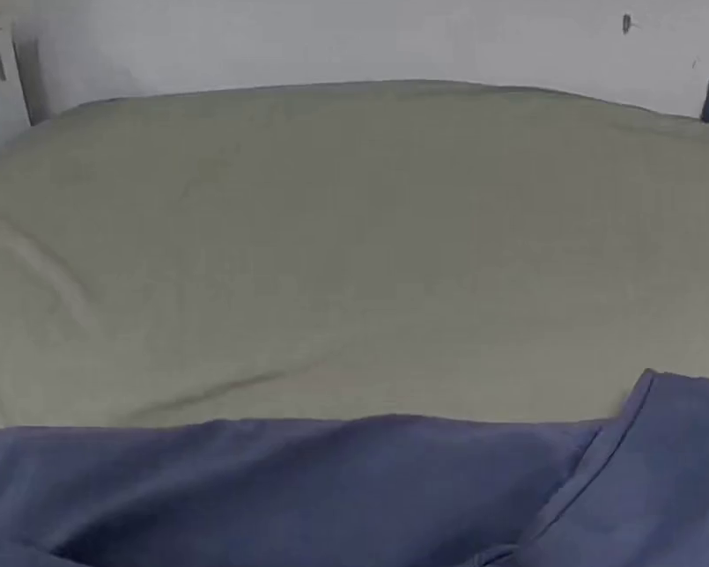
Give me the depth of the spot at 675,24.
Looks like 0.880 metres.
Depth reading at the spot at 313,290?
0.376 metres, roughly.
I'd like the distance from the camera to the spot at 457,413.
That's 0.266 metres.
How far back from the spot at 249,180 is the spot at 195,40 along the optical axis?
Depth difference is 0.620 metres.
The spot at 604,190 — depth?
Its depth is about 0.510 metres.
